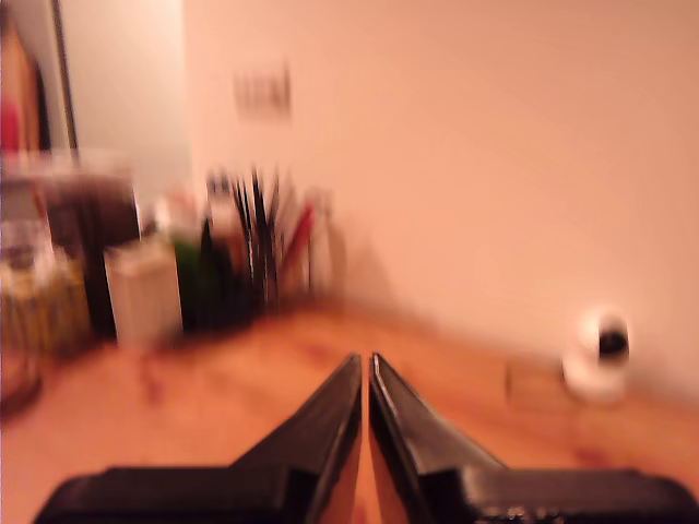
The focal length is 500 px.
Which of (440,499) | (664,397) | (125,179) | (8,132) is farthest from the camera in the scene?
(8,132)

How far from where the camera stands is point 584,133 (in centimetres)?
69.5

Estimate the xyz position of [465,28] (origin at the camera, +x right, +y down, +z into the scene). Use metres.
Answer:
(0.165, -0.353, 0.754)

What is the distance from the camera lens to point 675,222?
659 mm

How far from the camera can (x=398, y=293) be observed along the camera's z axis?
952mm

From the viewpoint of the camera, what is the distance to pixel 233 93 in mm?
1063

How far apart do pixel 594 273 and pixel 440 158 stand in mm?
298

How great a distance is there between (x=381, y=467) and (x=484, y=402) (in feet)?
2.041

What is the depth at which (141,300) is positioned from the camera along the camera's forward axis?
800mm

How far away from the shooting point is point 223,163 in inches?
44.81

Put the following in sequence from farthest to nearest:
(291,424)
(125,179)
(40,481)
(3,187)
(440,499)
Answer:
(3,187)
(125,179)
(40,481)
(291,424)
(440,499)

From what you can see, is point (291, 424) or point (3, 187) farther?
point (3, 187)

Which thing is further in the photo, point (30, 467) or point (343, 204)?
point (343, 204)

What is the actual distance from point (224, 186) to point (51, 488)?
1.941 feet

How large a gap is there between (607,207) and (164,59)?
1.798 meters

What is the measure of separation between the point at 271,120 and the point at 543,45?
1.783ft

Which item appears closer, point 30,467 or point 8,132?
point 30,467

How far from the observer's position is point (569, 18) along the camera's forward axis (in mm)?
671

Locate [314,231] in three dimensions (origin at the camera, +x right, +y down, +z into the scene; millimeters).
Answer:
(-87, -62, 1023)

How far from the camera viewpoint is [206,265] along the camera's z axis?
0.916m

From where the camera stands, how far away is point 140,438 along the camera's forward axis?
1.958 feet

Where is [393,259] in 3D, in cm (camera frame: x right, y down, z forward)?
(7.1, -0.5, 93.8)

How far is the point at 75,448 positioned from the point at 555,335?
68.4 centimetres
